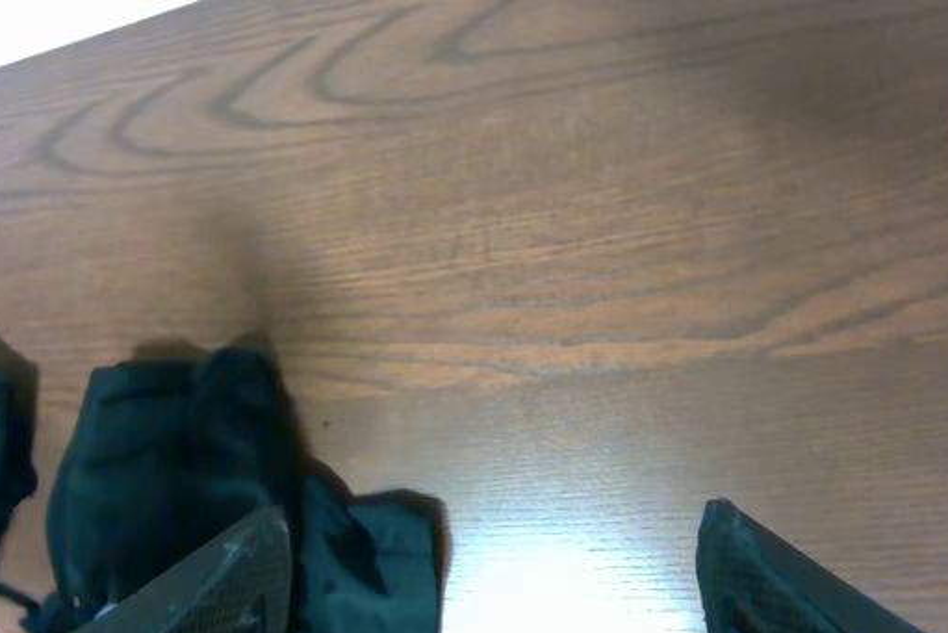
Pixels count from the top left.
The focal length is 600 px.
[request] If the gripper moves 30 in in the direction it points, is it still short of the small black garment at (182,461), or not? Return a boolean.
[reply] false
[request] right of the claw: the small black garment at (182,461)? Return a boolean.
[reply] false
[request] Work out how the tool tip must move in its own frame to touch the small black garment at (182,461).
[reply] left 8.3 in; down 7.1 in; forward 10.4 in
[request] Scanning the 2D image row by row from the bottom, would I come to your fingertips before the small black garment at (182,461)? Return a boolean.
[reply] true
